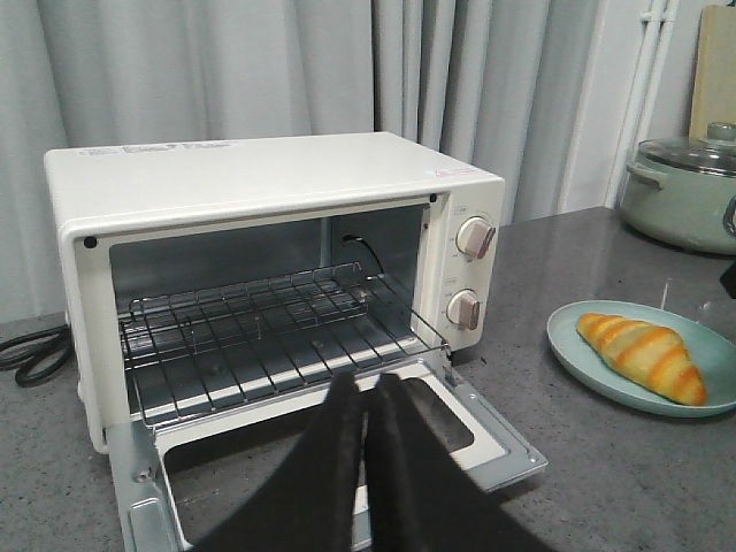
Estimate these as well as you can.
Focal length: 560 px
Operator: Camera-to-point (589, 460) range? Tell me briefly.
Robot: The camera sees point (589, 460) at a depth of 46.3 centimeters.
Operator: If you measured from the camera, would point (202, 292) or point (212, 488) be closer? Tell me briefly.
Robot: Checking point (202, 292) against point (212, 488), the one with less depth is point (212, 488).
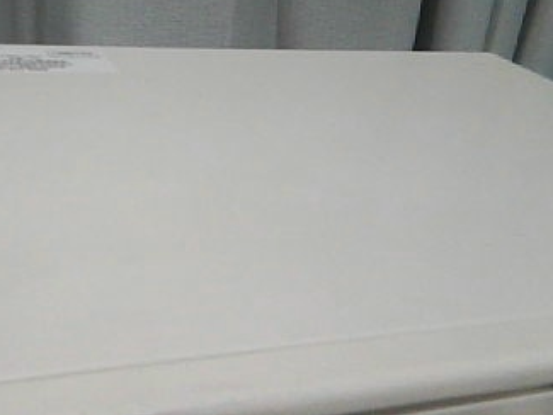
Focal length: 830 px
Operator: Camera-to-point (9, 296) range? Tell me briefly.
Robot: The camera sees point (9, 296) at a depth of 15.2 centimeters.
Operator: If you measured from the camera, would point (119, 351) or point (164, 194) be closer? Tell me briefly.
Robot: Checking point (119, 351) against point (164, 194), the one with less depth is point (119, 351).
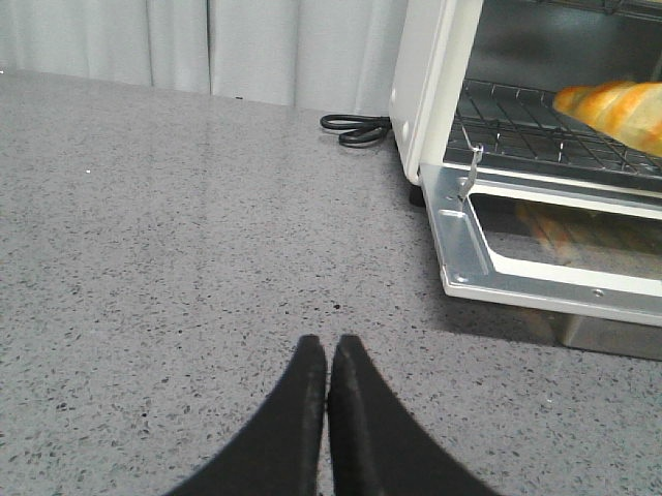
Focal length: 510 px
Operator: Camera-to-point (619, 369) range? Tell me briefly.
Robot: The camera sees point (619, 369) at a depth of 27.2 centimeters.
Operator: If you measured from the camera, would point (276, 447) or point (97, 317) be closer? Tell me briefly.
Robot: Checking point (276, 447) against point (97, 317), the one with less depth is point (276, 447).
